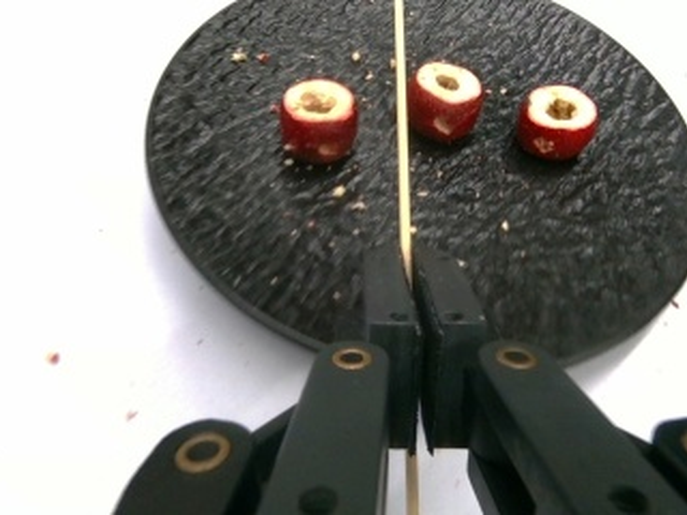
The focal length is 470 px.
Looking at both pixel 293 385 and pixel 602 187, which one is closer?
pixel 293 385

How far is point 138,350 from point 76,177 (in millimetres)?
79

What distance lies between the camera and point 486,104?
201 mm

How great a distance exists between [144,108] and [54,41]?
6.5cm

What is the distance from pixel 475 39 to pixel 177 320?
182 mm

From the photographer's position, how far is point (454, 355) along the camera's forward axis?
0.075 metres

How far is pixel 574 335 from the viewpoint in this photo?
0.135 m

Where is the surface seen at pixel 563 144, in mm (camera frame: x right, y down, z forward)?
(83, -43, 173)

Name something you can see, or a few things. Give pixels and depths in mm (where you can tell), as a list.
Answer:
- thin wooden skewer (402, 129)
- black round plate (226, 215): 154 mm

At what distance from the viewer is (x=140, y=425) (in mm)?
137

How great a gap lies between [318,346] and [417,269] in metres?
0.044

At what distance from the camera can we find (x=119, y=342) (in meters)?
0.150

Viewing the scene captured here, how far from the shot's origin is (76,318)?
0.503 ft

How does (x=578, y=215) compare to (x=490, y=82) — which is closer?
(x=578, y=215)

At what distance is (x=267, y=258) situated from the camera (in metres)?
0.147

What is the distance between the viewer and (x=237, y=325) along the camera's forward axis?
0.154 m

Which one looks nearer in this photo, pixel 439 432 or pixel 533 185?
pixel 439 432

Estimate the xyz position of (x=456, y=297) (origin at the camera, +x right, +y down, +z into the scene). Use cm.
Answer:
(2.0, 0.7, 8.2)
